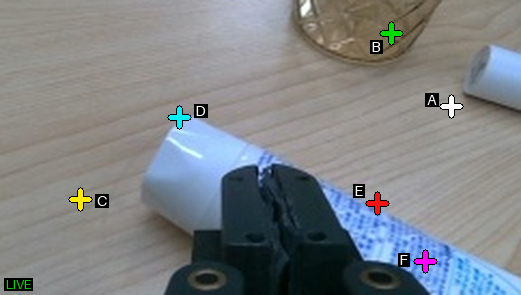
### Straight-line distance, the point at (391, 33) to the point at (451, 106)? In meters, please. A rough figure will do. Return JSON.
{"estimate_m": 0.05}

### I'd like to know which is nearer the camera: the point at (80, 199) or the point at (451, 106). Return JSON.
{"estimate": "point at (80, 199)"}

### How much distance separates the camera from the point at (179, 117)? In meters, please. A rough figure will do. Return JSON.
{"estimate_m": 0.21}

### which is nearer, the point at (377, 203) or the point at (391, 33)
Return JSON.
{"estimate": "point at (377, 203)"}

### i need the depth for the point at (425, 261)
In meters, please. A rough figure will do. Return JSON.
{"estimate_m": 0.16}

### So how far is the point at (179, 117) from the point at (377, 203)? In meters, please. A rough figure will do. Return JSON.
{"estimate_m": 0.09}

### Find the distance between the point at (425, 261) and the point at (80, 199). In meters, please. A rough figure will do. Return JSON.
{"estimate_m": 0.13}

